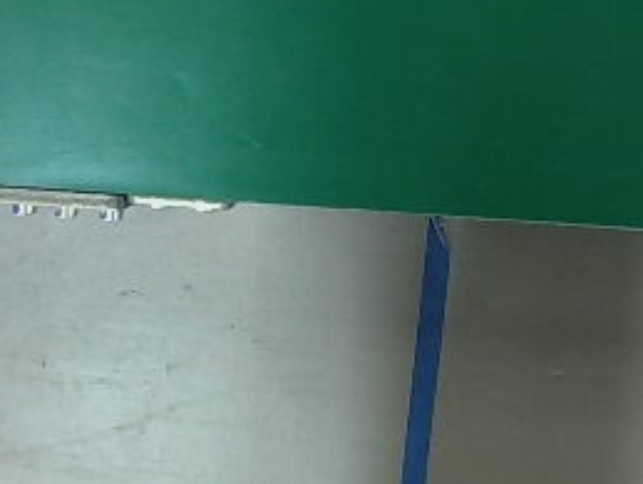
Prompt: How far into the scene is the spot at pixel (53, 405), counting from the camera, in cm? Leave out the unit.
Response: 47.5

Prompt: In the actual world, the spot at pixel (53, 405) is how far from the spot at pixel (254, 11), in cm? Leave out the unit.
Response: 19.1

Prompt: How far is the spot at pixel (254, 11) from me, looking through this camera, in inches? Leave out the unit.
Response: 15.0

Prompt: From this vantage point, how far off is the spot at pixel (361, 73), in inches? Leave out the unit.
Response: 15.0

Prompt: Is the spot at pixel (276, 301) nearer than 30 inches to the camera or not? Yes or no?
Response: yes

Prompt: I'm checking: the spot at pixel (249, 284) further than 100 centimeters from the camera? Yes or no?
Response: no

